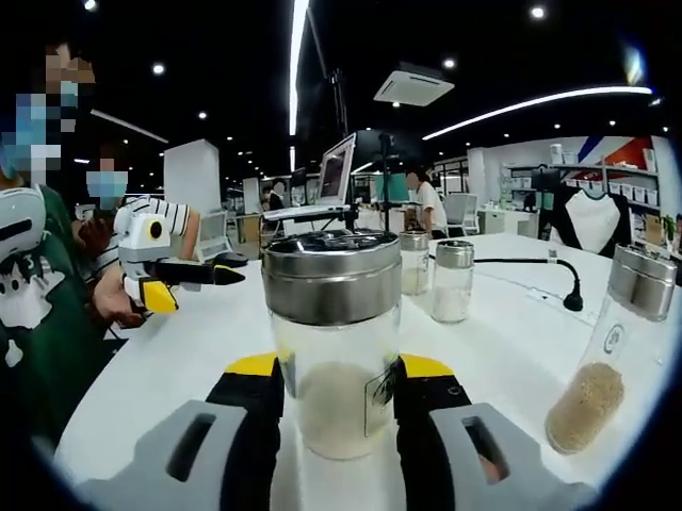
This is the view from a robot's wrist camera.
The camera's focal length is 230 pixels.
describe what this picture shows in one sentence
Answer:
A gripper with yellow-tipped jaws is at a clear jar with a metal lid on a white table, with more shaker jars nearby and people in an office-like room behind.
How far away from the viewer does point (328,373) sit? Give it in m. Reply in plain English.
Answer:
The scene depth at point (328,373) is 0.069m.
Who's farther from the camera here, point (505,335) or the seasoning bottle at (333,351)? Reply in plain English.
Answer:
From the camera's viewpoint, the farther of point (505,335) and the seasoning bottle at (333,351) is point (505,335).
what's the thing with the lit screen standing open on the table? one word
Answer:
Laptop
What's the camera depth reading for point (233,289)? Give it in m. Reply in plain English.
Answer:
Point (233,289) lies at roughly 0.370m from the camera.
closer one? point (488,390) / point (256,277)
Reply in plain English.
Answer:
From the camera's viewpoint, the closer of point (488,390) and point (256,277) is point (488,390).
